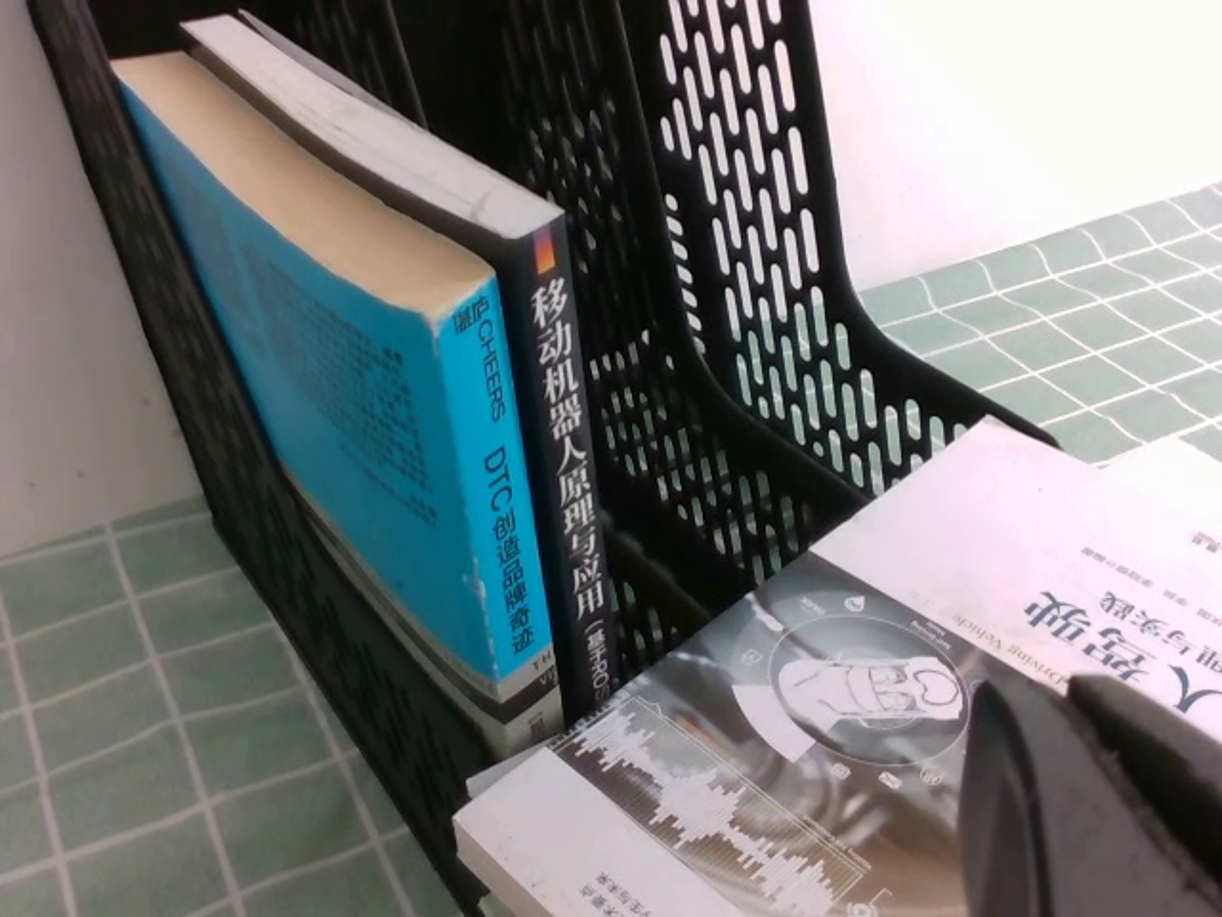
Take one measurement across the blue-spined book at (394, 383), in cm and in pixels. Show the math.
True size: about 16.0 cm
Opposite edges: (284, 134), (549, 733)
Apparent size = sqrt((549 - 284)^2 + (733 - 134)^2) = 655 px
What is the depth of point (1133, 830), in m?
0.08
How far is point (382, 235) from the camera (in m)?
0.23
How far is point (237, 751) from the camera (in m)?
0.43
